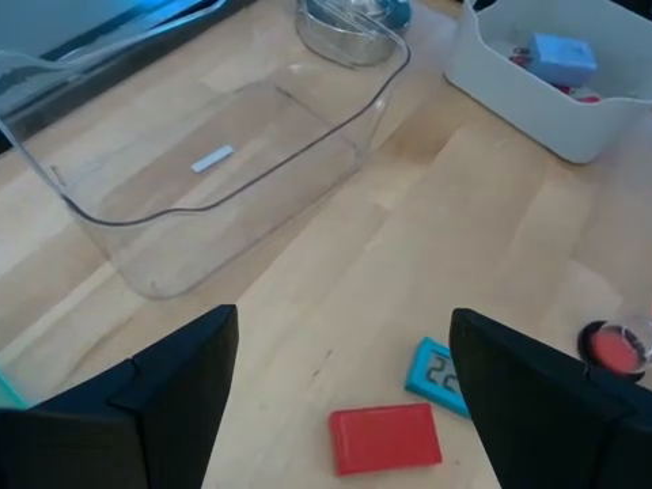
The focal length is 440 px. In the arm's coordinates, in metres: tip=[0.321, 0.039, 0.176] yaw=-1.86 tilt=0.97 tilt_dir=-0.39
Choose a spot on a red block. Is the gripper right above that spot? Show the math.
Red block: at (386, 438)
Where the gripper would land: (277, 458)
Offset right in the image: about 0.062 m
Offset up in the image: about 0.010 m
Image right, in the arm's axes = (cos(yaw), sin(yaw)) = (cos(-1.86), sin(-1.86)) = (-0.285, -0.958)
Image up, in the arm's axes = (-sin(yaw), cos(yaw)) = (0.958, -0.285)
Move = offset right * image right + offset up * image up = 0.062 * (-0.285, -0.958) + 0.010 * (0.958, -0.285) = (-0.008, -0.062) m
Goal = tip + move = (0.321, 0.039) + (-0.008, -0.062) = (0.313, -0.023) m
Length of the move = sqrt((-0.008)^2 + (-0.062)^2) = 0.063 m
Lined up (within 0.02 m)? 0.063 >= 0.02, so no
